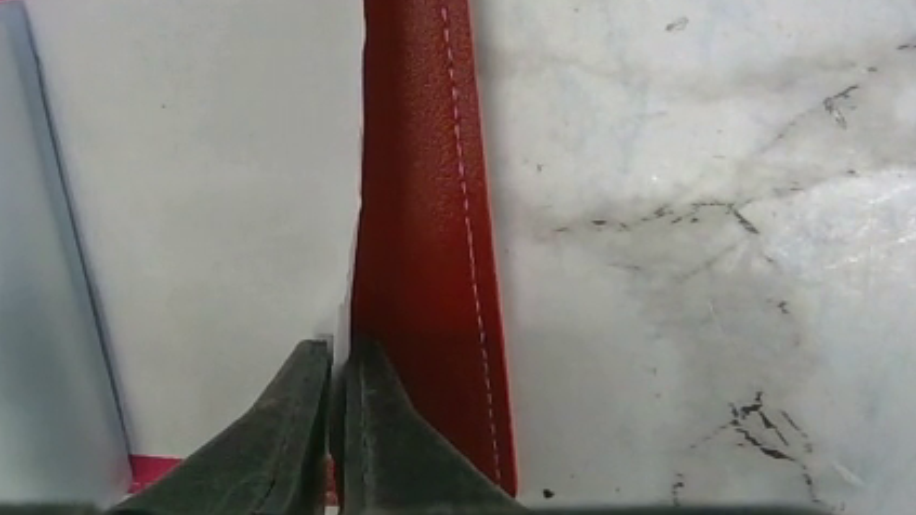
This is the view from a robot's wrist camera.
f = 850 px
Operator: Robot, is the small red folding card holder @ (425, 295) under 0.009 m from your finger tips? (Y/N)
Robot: N
